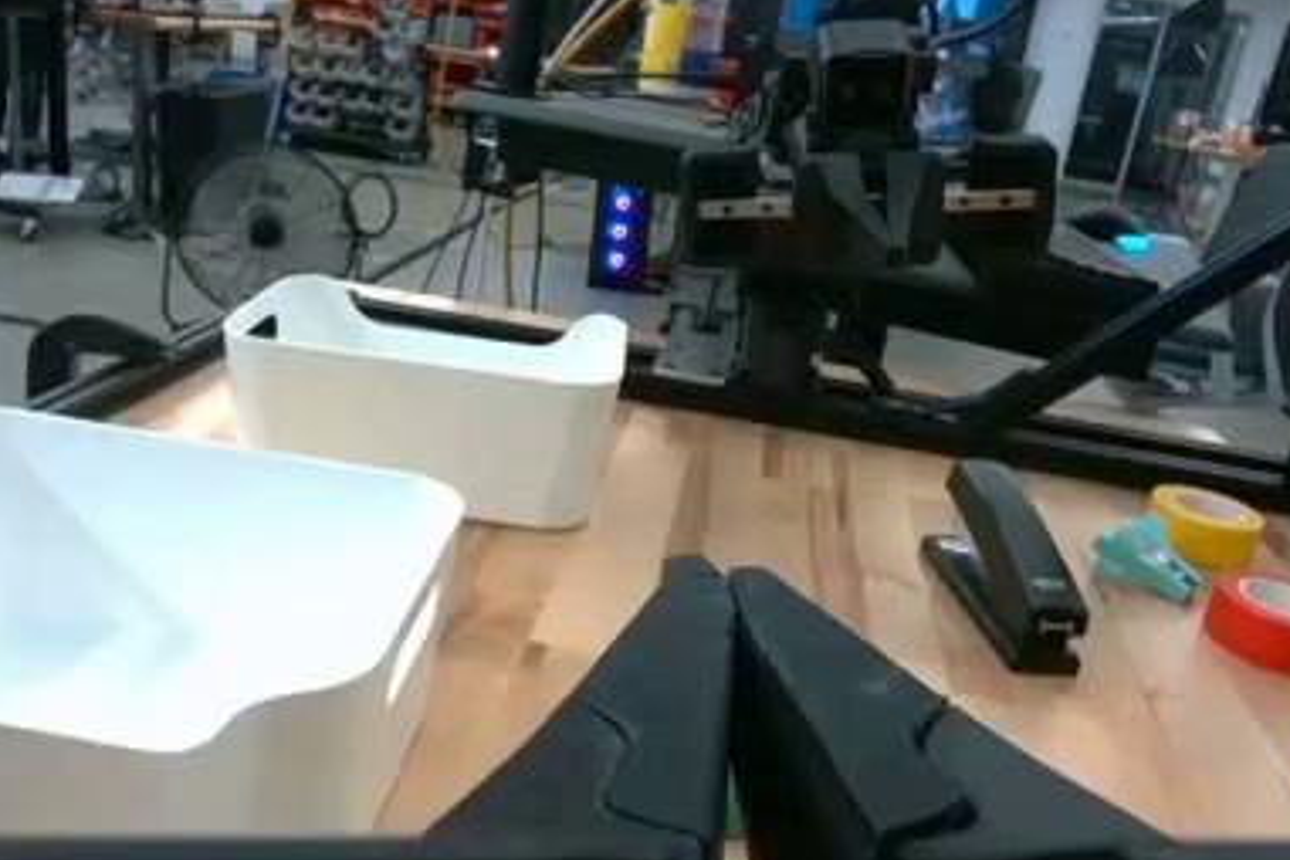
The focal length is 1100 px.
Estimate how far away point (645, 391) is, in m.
0.739
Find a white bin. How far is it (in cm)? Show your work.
Location: (475, 411)
Edge pixels: (231, 376), (610, 427)
Size in the image = √((610 - 231)² + (427 - 376)²) = 382 px
Actual size ≈ 18.1 cm
Distance = focal length × actual size / size in the image = 1100 × 18.1 / 382 = 52.1 cm
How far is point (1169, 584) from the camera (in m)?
0.567
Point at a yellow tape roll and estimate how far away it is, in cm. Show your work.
Location: (1213, 526)
Edge pixels: (1162, 517), (1257, 544)
Size in the image = √((1257 - 1162)² + (544 - 517)²) = 99 px
Actual size ≈ 5.2 cm
Distance = focal length × actual size / size in the image = 1100 × 5.2 / 99 = 57.8 cm
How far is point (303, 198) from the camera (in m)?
3.388
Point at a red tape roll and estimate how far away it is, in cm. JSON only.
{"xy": [1274, 624], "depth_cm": 50.6}
